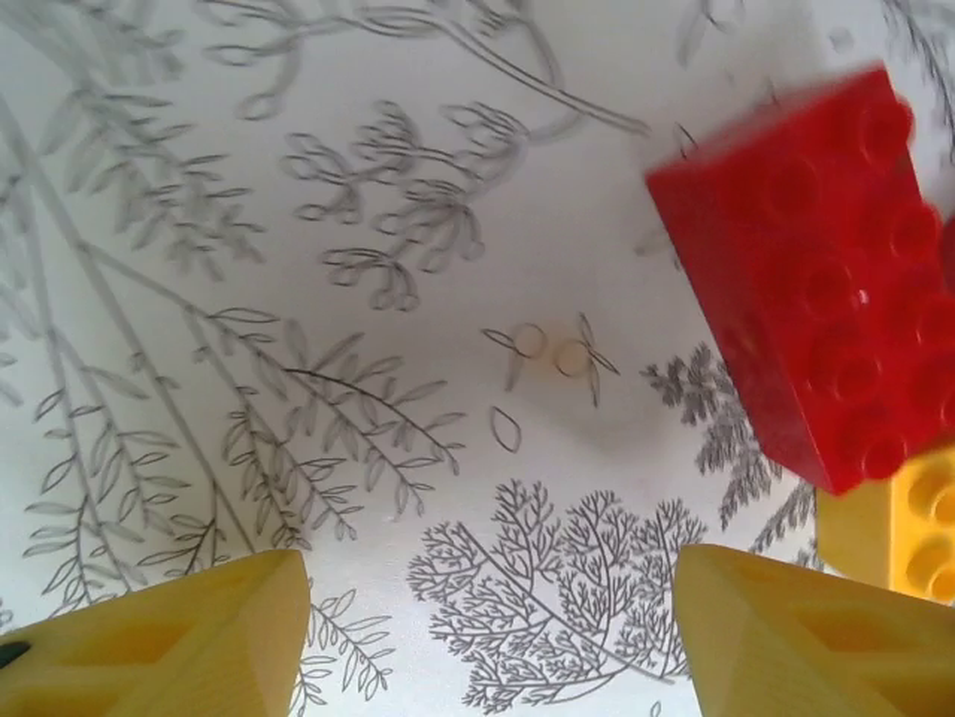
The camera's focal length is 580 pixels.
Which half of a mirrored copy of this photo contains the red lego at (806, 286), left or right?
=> Left.
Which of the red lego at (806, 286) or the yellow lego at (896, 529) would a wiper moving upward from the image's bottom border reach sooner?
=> The yellow lego.
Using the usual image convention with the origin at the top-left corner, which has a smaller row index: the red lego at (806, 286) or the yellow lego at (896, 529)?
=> The red lego.
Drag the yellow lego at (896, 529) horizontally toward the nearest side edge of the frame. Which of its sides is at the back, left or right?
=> Left.
